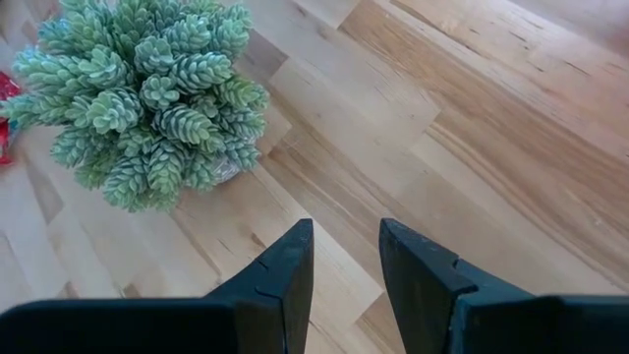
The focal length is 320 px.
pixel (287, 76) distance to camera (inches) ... 11.2
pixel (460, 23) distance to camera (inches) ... 9.7
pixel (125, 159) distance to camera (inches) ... 7.2
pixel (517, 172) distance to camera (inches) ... 8.5
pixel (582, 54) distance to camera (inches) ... 8.5
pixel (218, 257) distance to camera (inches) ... 10.7
